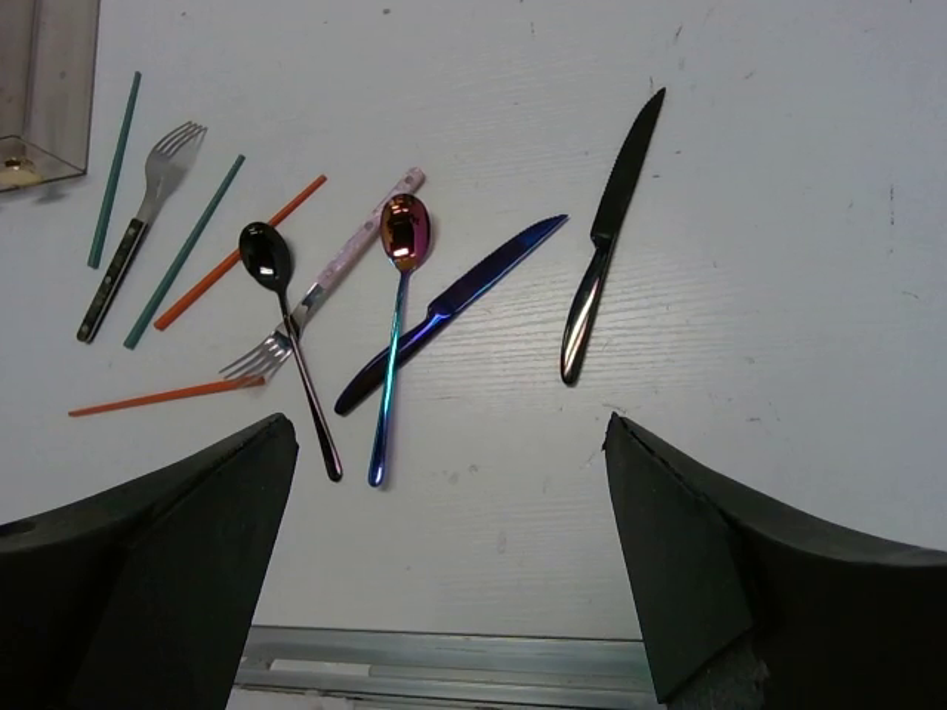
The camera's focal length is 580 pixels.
Input: The orange chopstick near (185,302) on the left side of the tool? True or false?
Output: true
Input: Must the jaws be moved left so they line up with the knife near (629,161)? True or false?
Output: false
Input: how far do I still have to push forward to be even with the orange chopstick near (185,302)
Give it in millimeters. A rough figure will do. Number only.
Output: 254
Input: What's the forward offset of the knife near (629,161) from the fingertips along the tool axis? Give it in millimeters. A rough figure will do. Number only.
Output: 276
